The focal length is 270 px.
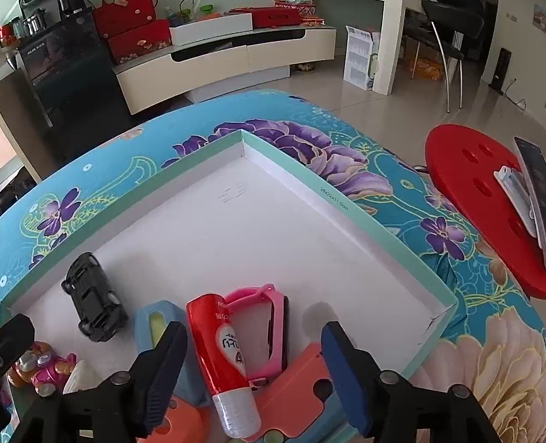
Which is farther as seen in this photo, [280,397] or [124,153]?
[124,153]

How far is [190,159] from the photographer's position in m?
0.225

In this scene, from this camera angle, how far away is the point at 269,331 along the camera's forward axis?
0.143 metres

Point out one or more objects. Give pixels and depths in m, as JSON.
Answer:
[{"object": "box", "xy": [333, 199], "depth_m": 0.195}, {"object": "red bottle", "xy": [225, 361], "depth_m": 0.110}]

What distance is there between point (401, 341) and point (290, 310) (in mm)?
79

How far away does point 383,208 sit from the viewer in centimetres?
21.4

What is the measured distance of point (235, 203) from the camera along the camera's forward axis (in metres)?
0.223

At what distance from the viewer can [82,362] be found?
0.117 meters

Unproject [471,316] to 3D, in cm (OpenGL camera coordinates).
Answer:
(15.4, -6.5, -15.0)

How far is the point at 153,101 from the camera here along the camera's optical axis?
1.082 metres

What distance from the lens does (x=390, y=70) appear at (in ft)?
4.198

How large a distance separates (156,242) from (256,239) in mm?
82

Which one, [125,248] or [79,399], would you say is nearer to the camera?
[79,399]

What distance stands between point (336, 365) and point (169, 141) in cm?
28.9

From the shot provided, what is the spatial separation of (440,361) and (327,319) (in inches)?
3.42

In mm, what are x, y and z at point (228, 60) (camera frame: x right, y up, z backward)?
(-202, 830, -1152)

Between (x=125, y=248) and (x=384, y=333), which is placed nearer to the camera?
(x=384, y=333)

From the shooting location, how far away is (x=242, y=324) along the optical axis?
0.512 ft
